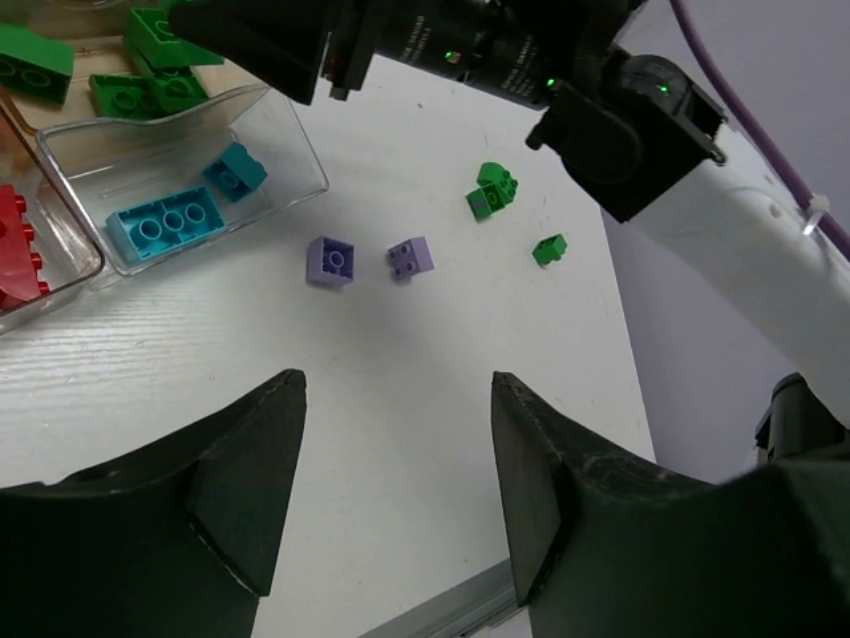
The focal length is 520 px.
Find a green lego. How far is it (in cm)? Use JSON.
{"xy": [36, 65], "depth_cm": 28.6}
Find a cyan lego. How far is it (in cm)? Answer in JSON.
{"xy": [146, 231], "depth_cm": 33.1}
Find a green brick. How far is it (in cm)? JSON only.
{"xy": [122, 96], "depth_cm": 33.8}
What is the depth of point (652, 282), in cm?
82.8
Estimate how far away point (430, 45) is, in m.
0.26
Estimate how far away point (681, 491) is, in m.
0.07
